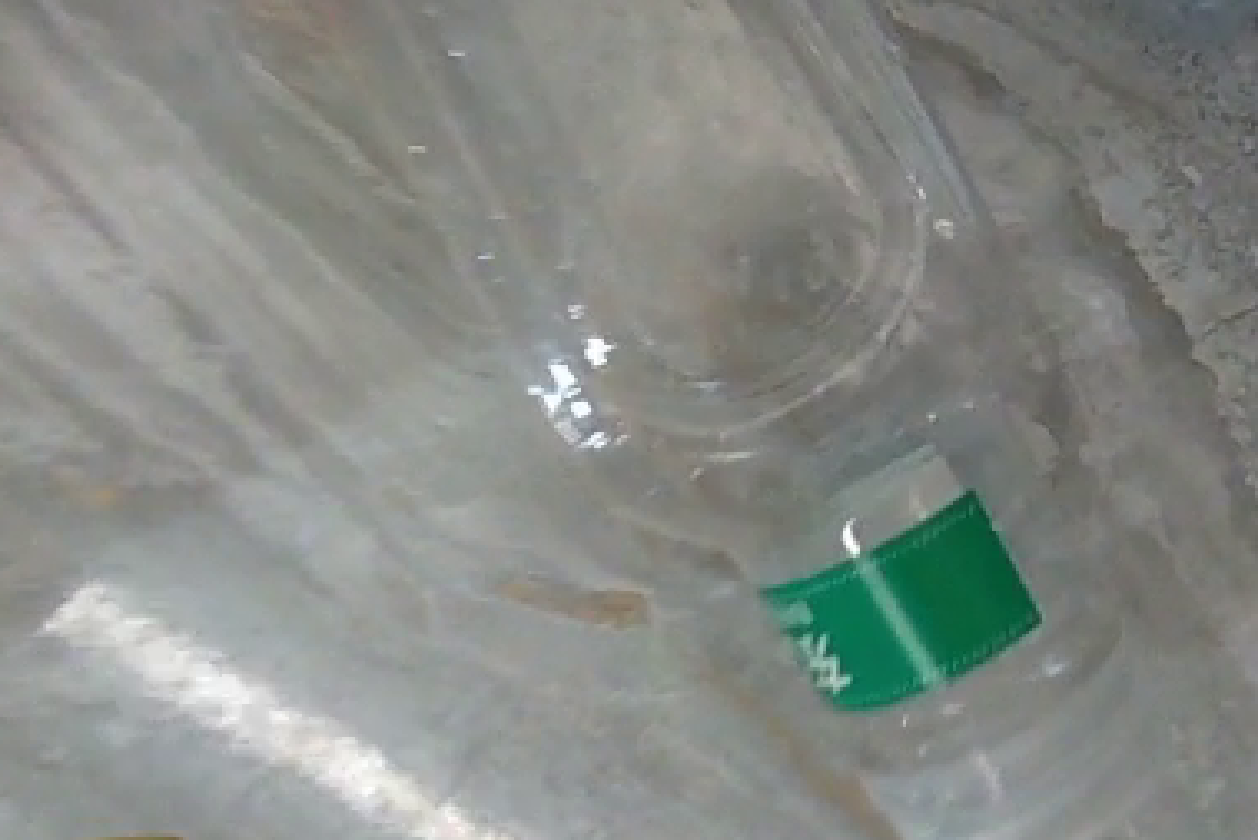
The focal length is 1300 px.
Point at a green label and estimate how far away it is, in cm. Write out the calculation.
Location: (897, 622)
Endpoints: (800, 662), (1010, 562)
Span in pixels = √((1010 − 800)² + (662 − 562)²) = 233 px
Physical span ≈ 2.9 cm
Distance = focal length × physical span / span in pixels = 1300 × 2.9 / 233 = 16.2 cm
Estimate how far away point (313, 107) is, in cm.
19.8
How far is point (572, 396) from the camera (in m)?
0.201
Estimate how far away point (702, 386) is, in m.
0.199
